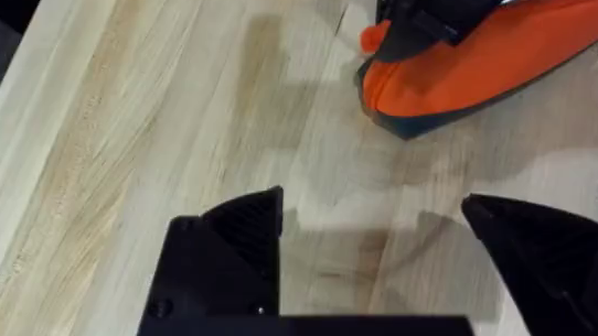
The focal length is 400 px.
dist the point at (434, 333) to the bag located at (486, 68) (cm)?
That's roughly 22.8 centimetres.
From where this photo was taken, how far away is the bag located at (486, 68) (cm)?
The depth is 27.7 centimetres.
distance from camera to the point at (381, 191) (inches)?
Close to 12.9 inches.
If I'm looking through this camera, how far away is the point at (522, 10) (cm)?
It's roughly 25.1 centimetres from the lens.
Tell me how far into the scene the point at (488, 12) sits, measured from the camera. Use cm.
It's roughly 20.2 centimetres from the lens.
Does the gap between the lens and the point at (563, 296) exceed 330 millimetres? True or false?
False.
